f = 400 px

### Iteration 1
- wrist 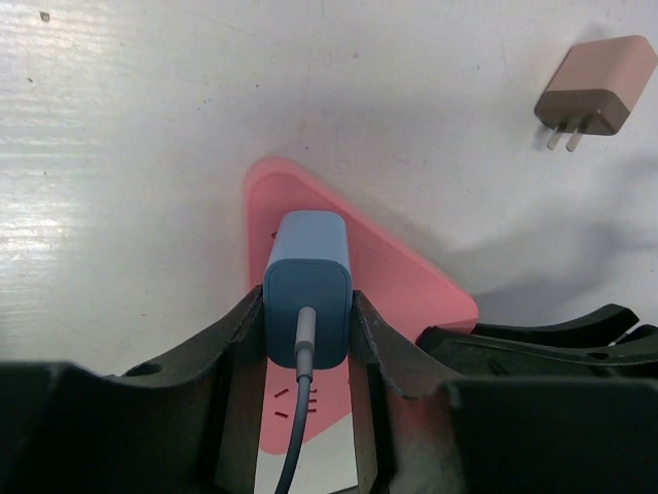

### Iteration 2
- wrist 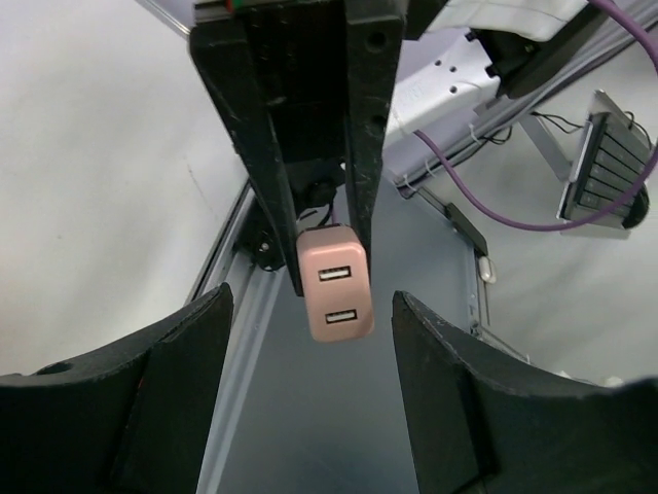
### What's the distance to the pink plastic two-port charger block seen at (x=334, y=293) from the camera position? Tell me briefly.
Looks like 15.5 centimetres.

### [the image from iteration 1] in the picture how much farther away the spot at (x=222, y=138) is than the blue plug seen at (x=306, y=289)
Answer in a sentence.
The spot at (x=222, y=138) is 5.5 centimetres farther back.

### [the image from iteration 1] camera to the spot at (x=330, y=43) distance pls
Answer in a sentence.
Its depth is about 18.2 centimetres.

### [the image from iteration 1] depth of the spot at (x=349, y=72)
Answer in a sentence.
The camera is 19.0 centimetres from the spot at (x=349, y=72).

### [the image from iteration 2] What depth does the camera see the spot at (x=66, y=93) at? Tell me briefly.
Close to 46.0 centimetres.

